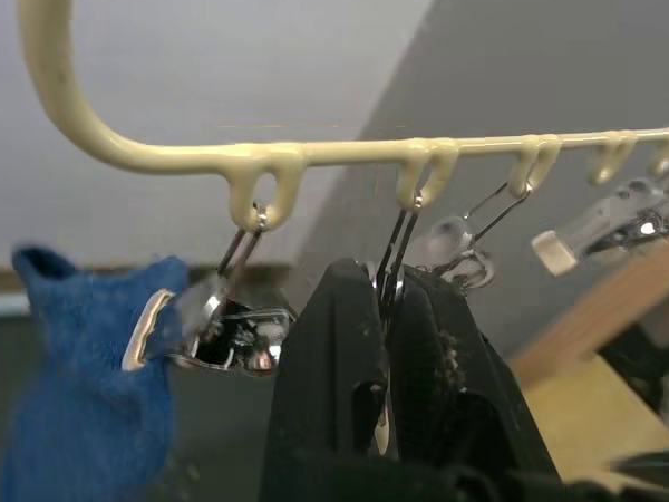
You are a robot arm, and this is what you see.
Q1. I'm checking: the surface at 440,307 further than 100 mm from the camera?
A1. no

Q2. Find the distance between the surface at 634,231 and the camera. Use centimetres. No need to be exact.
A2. 20 cm

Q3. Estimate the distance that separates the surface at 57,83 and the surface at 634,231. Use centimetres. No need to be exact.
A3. 22 cm

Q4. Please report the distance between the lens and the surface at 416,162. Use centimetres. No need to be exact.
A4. 10 cm

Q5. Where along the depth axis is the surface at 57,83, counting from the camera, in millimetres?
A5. 68 mm

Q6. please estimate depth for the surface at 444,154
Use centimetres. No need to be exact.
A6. 11 cm

